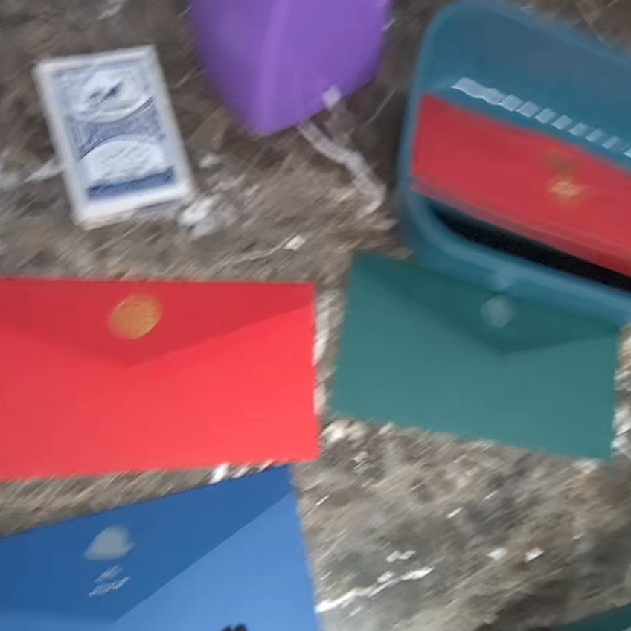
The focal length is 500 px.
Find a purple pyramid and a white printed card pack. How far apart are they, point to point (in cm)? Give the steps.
Purple pyramid: at (287, 25), depth: about 26.7 cm
White printed card pack: at (112, 133), depth: about 30.1 cm
Offset across the image: about 11.8 cm
Depth offset = 30.1 - 26.7 = 3.4 cm
Straight-line distance = sqrt(offset across the image^2 + depth offset^2) = sqrt(11.8^2 + 3.4^2) = 12.3 cm
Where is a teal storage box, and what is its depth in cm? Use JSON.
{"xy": [578, 56], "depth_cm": 34.2}
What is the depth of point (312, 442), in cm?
32.6
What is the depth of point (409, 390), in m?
0.346
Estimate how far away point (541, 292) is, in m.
0.338
